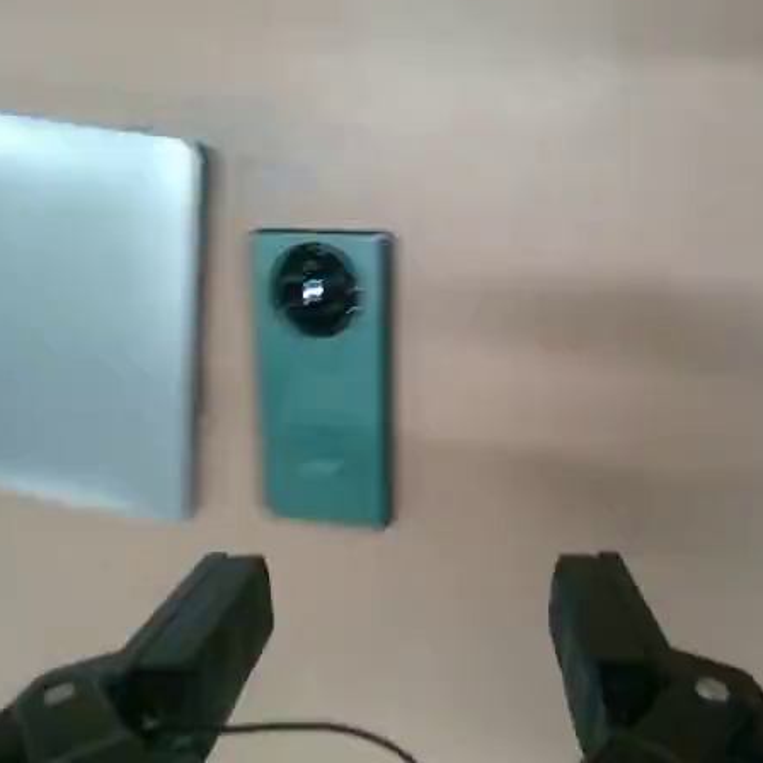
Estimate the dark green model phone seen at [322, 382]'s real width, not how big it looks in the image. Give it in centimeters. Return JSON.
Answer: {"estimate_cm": 7.2}
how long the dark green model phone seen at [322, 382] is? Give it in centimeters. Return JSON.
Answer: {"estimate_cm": 15.2}
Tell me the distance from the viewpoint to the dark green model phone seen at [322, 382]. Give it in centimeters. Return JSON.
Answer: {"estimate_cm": 33.2}
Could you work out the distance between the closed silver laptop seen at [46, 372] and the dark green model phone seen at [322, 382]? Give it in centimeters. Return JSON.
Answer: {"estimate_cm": 16.2}
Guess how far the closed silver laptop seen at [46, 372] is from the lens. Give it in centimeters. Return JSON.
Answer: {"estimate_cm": 36.1}
